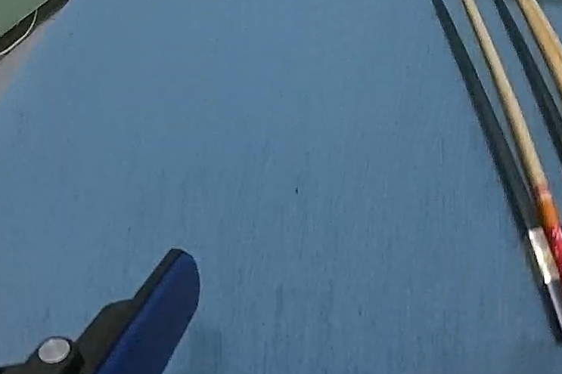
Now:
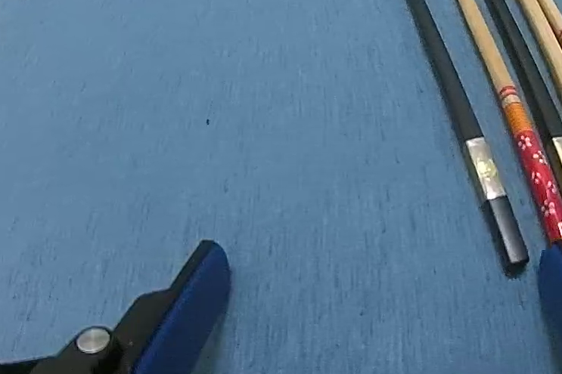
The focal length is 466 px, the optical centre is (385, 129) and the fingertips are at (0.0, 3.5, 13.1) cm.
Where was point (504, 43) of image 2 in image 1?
[555, 143]
